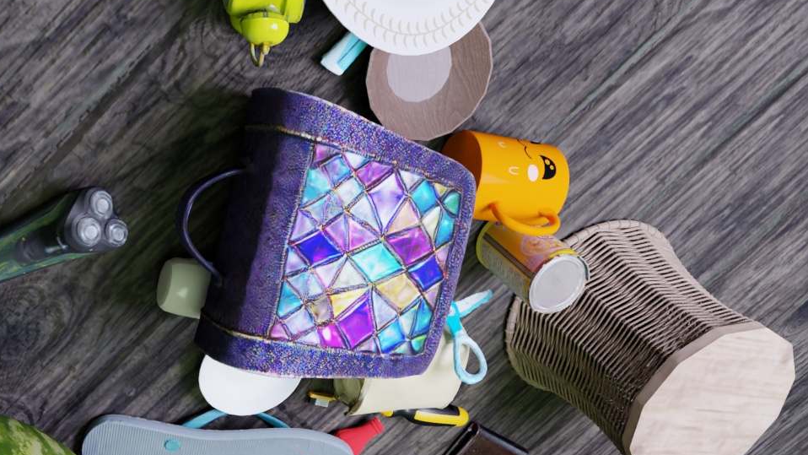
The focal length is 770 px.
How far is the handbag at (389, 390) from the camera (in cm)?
78.5
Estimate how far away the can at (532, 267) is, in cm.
75.7
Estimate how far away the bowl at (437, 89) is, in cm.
66.1
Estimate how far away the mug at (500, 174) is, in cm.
70.3
